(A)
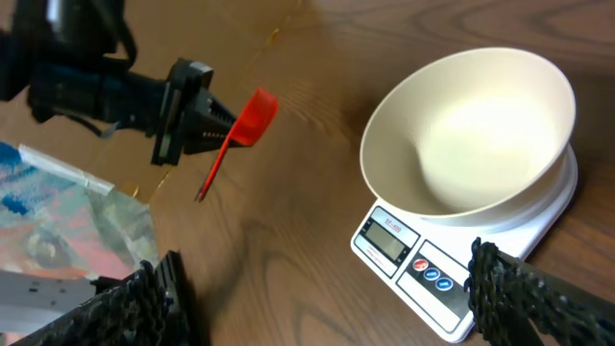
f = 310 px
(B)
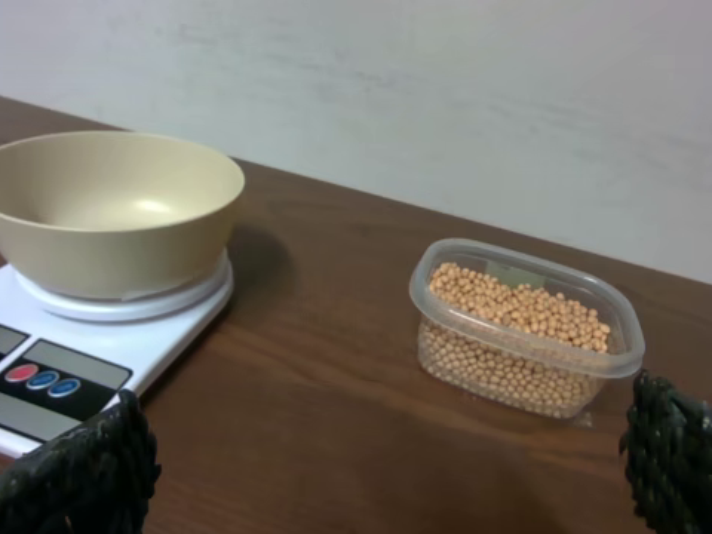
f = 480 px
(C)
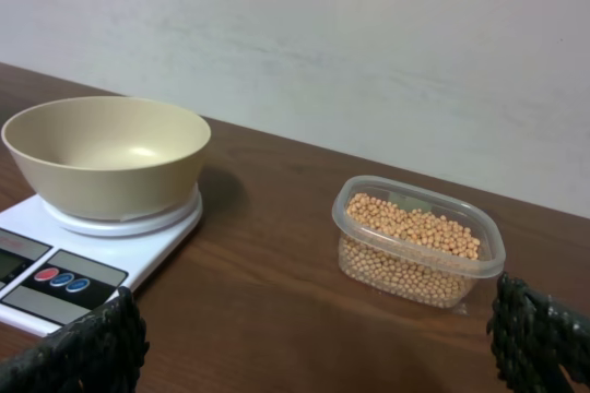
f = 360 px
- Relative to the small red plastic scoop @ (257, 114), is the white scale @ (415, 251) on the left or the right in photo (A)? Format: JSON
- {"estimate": "right"}
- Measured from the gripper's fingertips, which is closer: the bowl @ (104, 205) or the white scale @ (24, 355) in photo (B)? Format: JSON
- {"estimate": "white scale"}
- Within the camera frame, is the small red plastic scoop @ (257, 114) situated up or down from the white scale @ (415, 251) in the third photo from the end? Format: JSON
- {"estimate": "up"}
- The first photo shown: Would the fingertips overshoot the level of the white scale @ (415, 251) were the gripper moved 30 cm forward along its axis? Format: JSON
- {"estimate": true}
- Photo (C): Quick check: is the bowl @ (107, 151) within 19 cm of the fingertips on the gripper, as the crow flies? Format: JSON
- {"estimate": false}
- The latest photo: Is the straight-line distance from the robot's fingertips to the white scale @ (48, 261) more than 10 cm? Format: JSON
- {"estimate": true}
